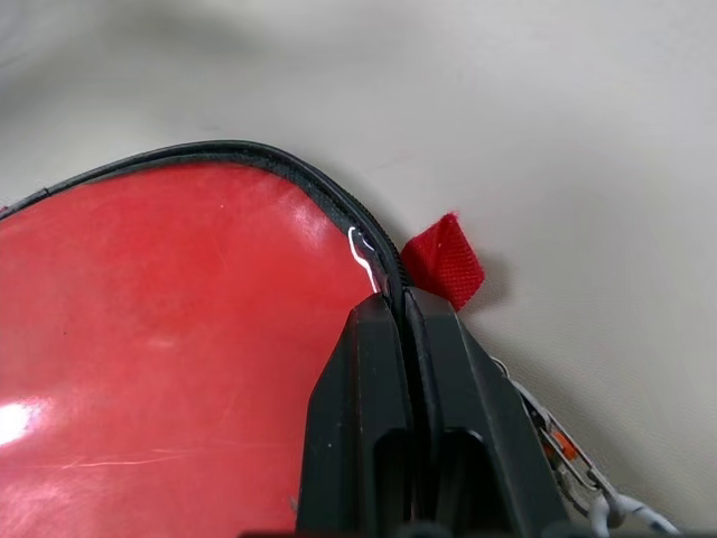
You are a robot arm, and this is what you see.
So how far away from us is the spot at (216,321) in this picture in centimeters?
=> It's about 11.8 centimetres away.
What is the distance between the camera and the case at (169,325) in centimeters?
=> 12.2 centimetres or so.
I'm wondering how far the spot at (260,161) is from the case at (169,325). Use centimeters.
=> I get 5.4 centimetres.
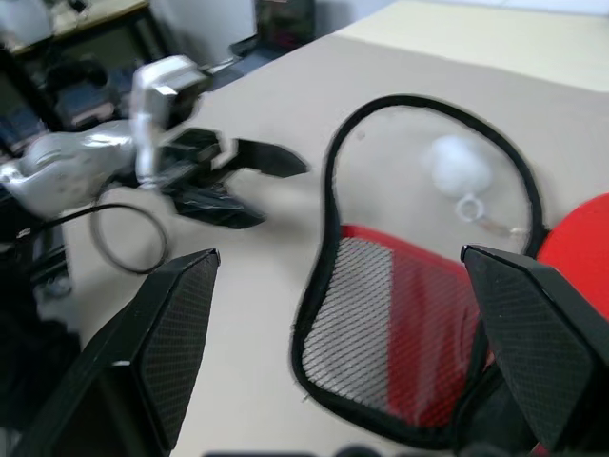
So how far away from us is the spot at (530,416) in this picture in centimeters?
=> It's about 7.3 centimetres away.
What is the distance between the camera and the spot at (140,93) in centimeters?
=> 26.5 centimetres or so.
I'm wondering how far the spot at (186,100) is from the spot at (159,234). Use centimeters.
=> I get 16.5 centimetres.
